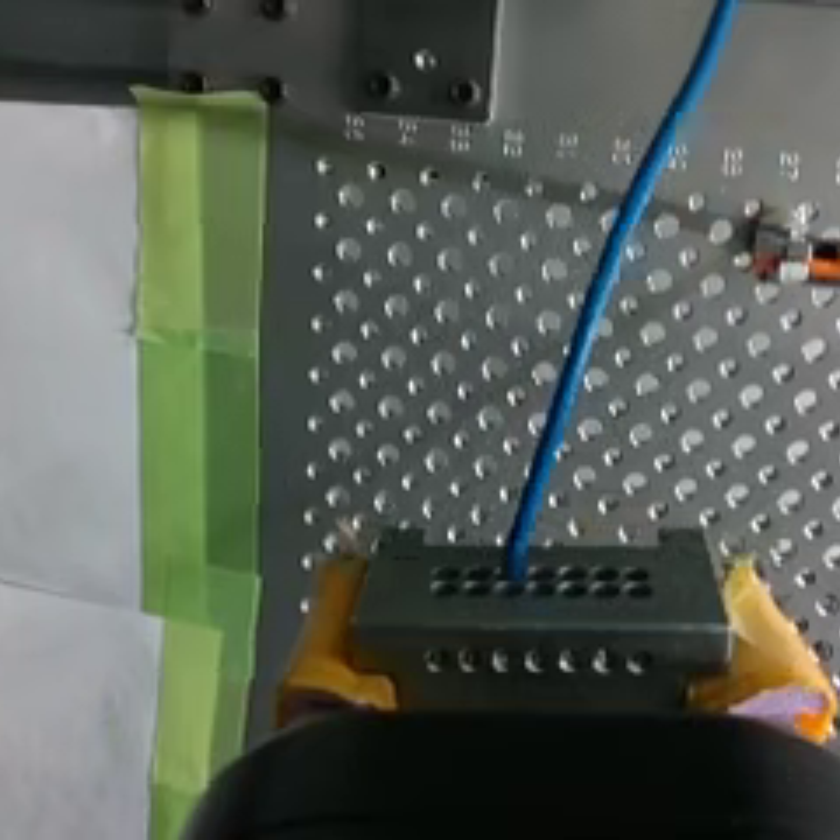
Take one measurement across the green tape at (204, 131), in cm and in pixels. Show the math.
True size: about 4.9 cm
Edges: (141, 465), (257, 465)
Size in the image = 257 - 141 = 116 px
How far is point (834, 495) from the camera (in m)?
0.405
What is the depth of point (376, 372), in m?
0.416
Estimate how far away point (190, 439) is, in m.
0.433
